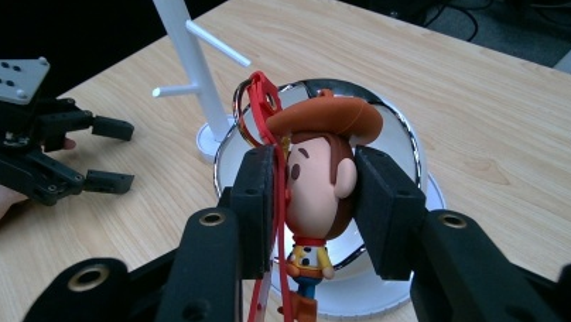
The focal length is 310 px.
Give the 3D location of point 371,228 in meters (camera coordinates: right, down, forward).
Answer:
(0.024, 0.019, 0.085)

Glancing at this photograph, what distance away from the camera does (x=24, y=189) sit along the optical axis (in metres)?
0.251

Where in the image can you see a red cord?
(262, 103)

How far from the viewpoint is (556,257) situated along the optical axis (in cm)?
22.0

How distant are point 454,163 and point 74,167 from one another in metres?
0.396

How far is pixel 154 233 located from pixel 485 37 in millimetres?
1615

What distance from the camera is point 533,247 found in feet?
0.742

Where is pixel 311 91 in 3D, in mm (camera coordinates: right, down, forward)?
(16, -43, 188)

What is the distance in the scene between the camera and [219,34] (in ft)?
1.545

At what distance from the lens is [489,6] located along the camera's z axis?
1.495 metres

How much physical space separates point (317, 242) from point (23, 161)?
27.5 cm

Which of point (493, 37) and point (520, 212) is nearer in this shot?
point (520, 212)

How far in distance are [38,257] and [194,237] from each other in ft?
1.007

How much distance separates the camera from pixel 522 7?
1224 millimetres

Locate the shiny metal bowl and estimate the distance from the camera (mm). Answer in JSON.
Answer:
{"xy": [407, 146], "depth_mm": 175}

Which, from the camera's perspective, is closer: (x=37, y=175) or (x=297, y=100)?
(x=297, y=100)

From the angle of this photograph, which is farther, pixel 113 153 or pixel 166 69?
pixel 166 69

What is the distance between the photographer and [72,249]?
0.924 ft

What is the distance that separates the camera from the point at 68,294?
0.054 metres
